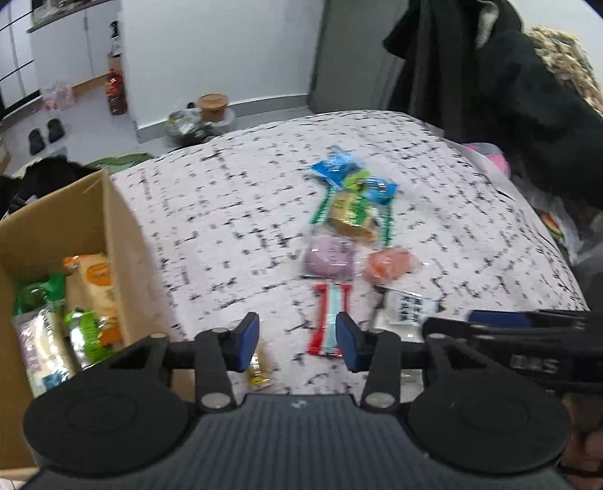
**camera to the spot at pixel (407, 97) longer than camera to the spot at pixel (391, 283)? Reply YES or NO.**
YES

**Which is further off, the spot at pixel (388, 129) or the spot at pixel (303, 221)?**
the spot at pixel (388, 129)

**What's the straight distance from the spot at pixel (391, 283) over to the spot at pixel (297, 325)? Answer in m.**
0.102 meters

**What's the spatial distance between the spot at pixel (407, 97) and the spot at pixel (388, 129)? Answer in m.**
0.263 meters

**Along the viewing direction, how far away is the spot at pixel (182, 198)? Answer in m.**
0.298 meters

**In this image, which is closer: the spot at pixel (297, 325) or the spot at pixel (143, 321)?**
the spot at pixel (143, 321)

